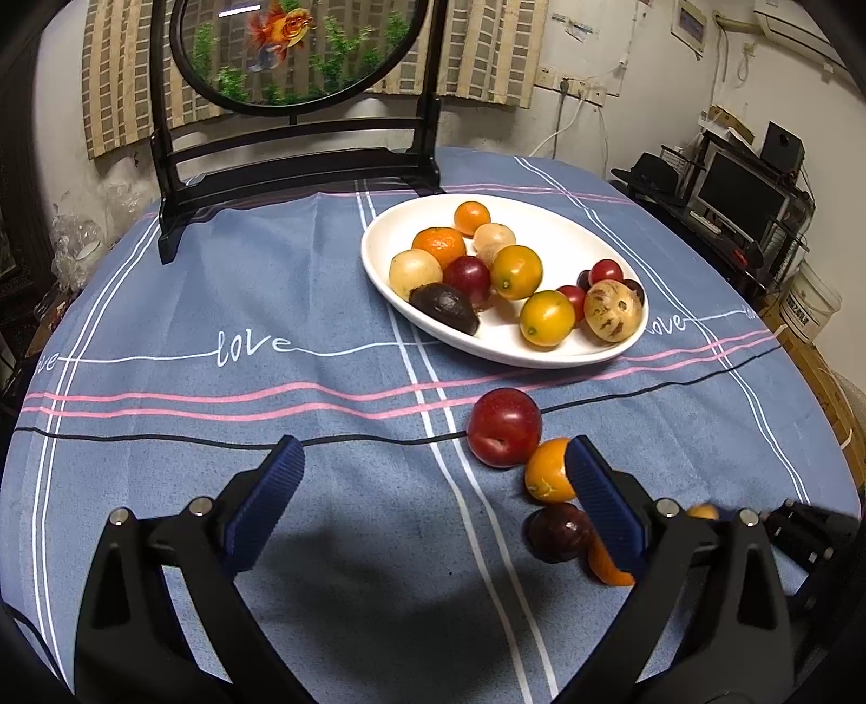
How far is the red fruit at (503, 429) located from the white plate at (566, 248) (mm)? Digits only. 255
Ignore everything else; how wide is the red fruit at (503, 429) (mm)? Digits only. 38
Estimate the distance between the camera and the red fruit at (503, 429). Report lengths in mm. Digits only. 155
